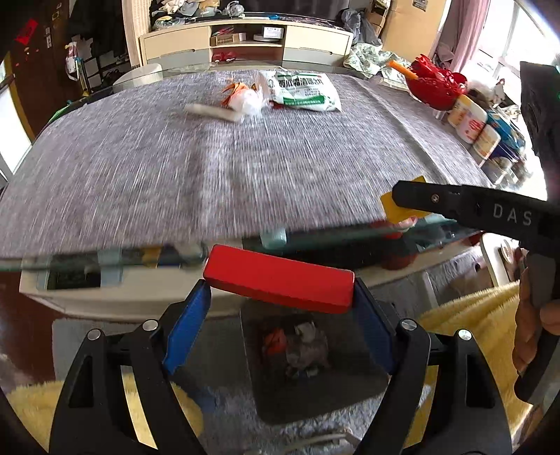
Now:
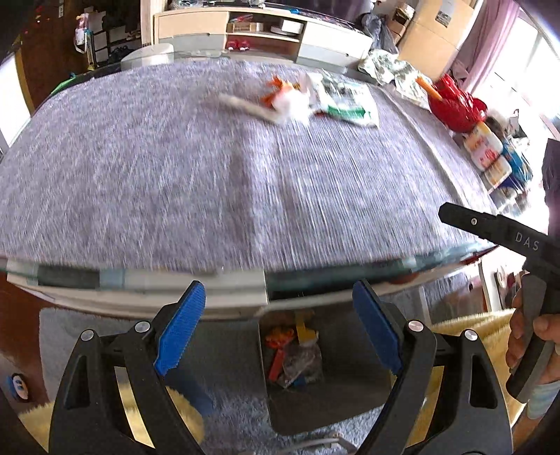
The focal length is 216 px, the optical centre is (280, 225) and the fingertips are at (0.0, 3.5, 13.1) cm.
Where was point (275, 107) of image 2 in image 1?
[231, 107]
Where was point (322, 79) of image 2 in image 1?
[275, 75]
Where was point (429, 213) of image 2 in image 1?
[394, 182]
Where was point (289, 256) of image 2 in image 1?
[231, 226]
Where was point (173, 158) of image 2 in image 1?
[146, 161]
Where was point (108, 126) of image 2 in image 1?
[97, 144]
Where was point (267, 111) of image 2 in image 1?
[226, 111]
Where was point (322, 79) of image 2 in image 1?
[274, 75]
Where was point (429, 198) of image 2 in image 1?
[396, 168]
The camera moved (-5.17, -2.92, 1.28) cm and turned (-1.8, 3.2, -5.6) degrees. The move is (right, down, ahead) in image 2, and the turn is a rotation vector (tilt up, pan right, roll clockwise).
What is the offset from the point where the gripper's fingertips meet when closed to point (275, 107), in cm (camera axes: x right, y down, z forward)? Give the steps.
Same point in image 1: (231, 107)
Lens distortion: too large to triangulate
Depth by eye ≈ 20.8 cm
Right of the camera ≈ -0.6 cm
Down from the camera ≈ -12.8 cm
From the fingertips = (right, down, depth) - fingertips = (-0.6, -12.8, 20.8) - (0.0, 3.5, 13.1) = (-0.6, -16.3, 7.7) cm
Between the fingers? no
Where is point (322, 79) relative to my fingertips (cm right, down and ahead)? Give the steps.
Same point in image 1: (275, 75)
Lens distortion: too large to triangulate
Depth by eye ≈ 22.1 cm
Right of the camera ≈ 5.2 cm
Down from the camera ≈ -18.1 cm
From the fingertips = (right, down, depth) - fingertips = (5.2, -18.1, 22.1) - (0.0, 3.5, 13.1) = (5.2, -21.6, 9.0) cm
Between the fingers? no
